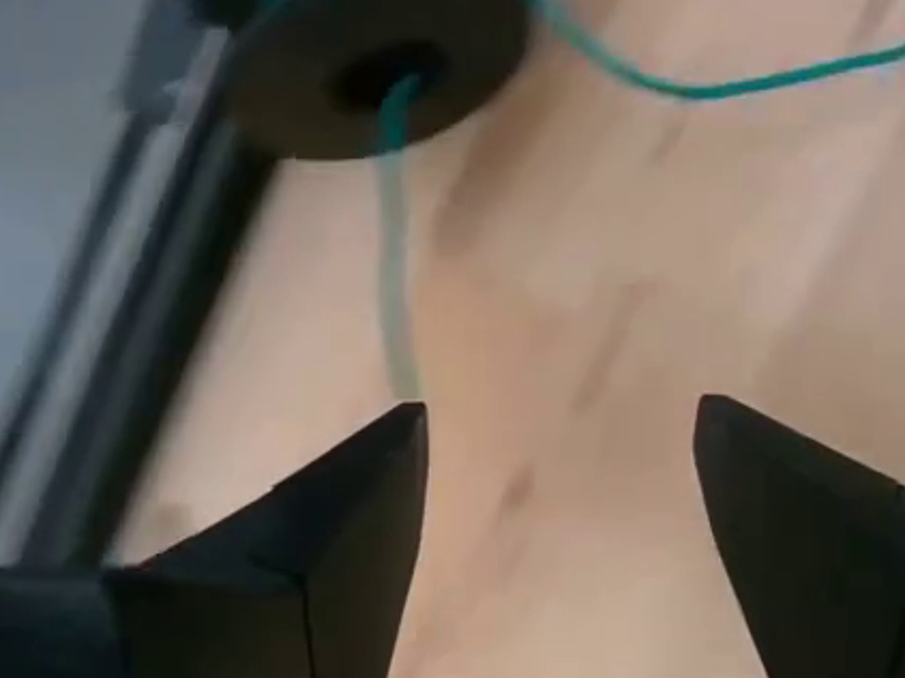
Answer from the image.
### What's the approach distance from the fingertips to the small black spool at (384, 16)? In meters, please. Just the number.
0.049

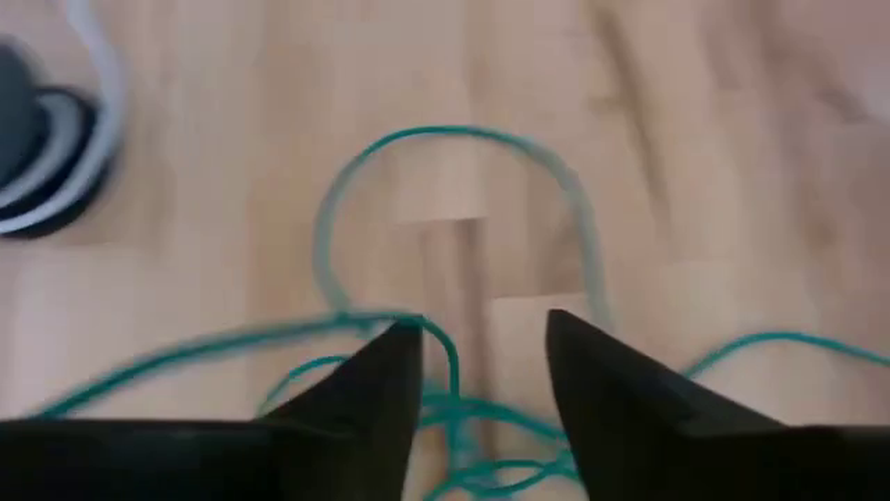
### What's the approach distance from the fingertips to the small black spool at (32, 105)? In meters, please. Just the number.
0.060

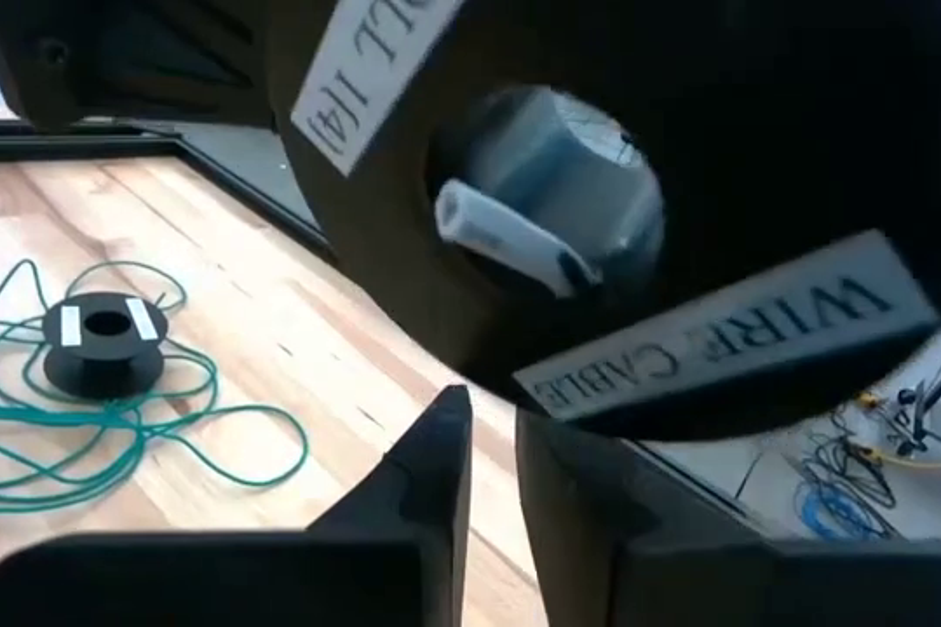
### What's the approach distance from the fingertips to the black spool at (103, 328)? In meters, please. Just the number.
0.227

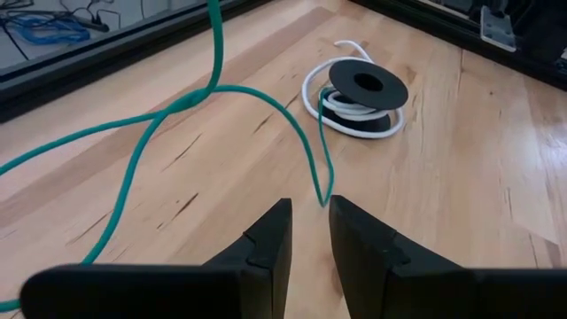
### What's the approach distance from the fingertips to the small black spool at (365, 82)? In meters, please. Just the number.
0.156

